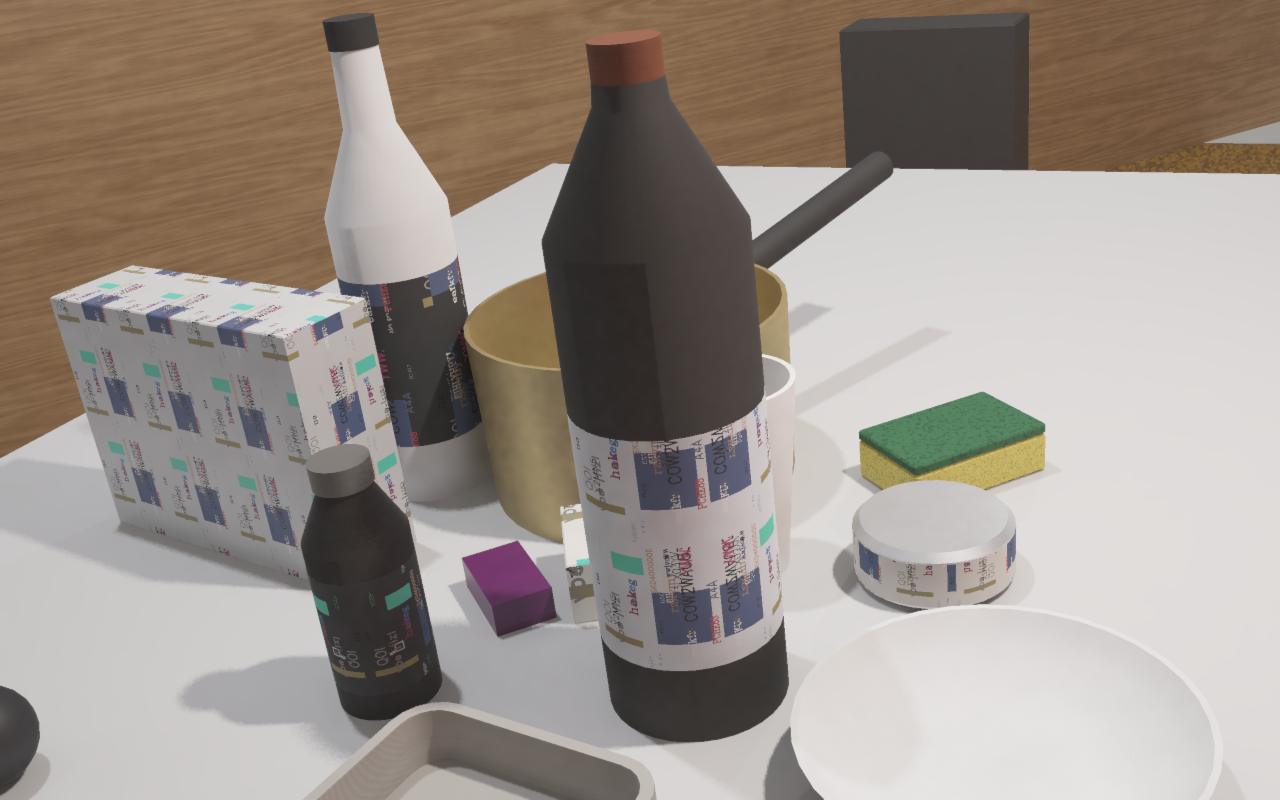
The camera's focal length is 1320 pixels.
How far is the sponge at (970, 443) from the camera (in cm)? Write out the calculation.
Actual size: about 10.8 cm
Opposite edges: (866, 477), (1040, 422)
Size in pixels = sqrt((1040 - 866)^2 + (477 - 422)^2) = 182 px
Distance = focal length * actual size / size in pixels = 1320 * 10.8 / 182 = 78.3 cm
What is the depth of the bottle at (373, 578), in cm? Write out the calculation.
Actual size: about 5.0 cm
Opposite edges: (313, 594), (418, 568)
Size in pixels = sqrt((418 - 313)^2 + (594 - 568)^2) = 108 px
Distance = focal length * actual size / size in pixels = 1320 * 5.0 / 108 = 61.1 cm
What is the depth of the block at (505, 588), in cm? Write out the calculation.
Actual size: about 3.8 cm
Opposite edges: (475, 598), (543, 576)
Size in pixels = sqrt((543 - 475)^2 + (598 - 576)^2) = 71 px
Distance = focal length * actual size / size in pixels = 1320 * 3.8 / 71 = 70.6 cm
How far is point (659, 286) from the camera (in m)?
0.515
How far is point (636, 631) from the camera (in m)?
0.589
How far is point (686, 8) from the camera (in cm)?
362.8
